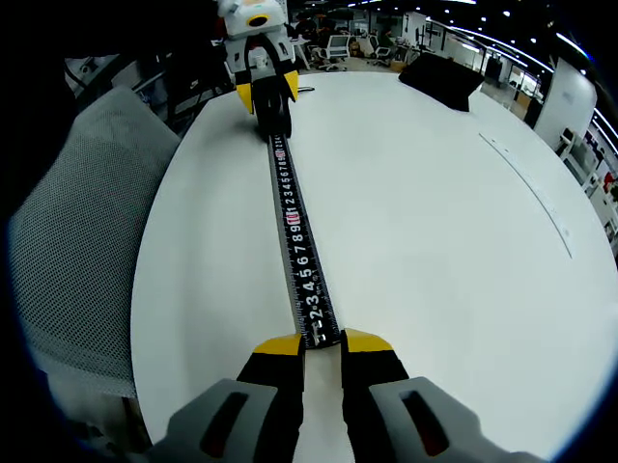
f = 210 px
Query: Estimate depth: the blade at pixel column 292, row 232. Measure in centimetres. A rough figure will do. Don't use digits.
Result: Sixteen centimetres
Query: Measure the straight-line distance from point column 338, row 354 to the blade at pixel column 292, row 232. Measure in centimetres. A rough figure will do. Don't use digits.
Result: Ten centimetres
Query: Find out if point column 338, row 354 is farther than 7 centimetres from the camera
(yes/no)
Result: Yes
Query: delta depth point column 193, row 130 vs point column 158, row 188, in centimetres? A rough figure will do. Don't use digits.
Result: Ten centimetres
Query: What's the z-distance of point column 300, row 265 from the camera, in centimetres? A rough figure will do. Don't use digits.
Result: Fourteen centimetres
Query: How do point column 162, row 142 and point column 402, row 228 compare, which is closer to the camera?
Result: Point column 402, row 228
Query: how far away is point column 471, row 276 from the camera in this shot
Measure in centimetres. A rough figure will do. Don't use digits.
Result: Fourteen centimetres
